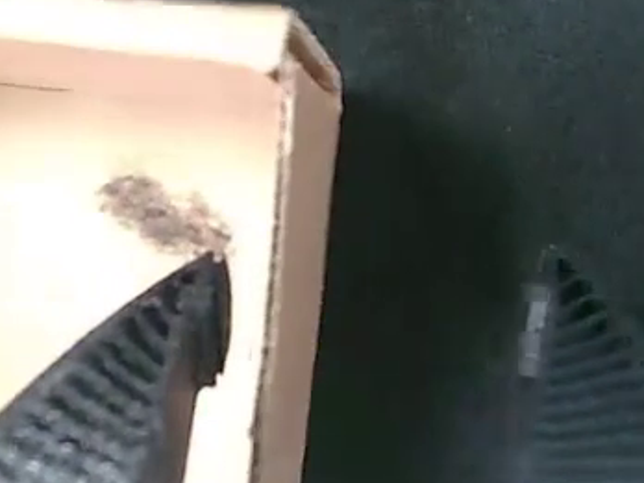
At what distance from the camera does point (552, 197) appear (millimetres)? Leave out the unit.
150

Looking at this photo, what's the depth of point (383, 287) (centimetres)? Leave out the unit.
15.6

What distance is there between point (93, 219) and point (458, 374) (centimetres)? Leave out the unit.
7.6

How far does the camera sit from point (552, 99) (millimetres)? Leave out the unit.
149

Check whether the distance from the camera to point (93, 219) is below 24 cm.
Yes

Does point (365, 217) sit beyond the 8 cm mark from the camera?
Yes

